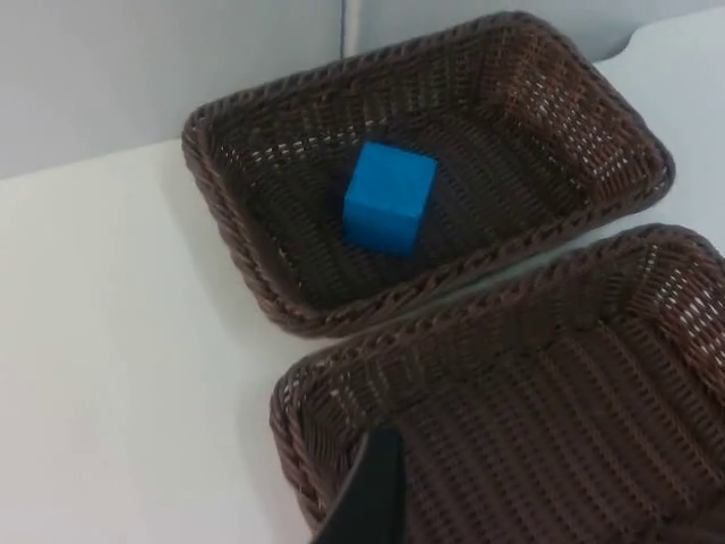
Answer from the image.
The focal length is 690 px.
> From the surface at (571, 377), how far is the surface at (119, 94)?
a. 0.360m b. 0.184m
a
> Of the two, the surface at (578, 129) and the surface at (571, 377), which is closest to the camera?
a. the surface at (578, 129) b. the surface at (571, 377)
b
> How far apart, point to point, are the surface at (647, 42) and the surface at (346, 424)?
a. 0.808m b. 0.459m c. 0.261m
b
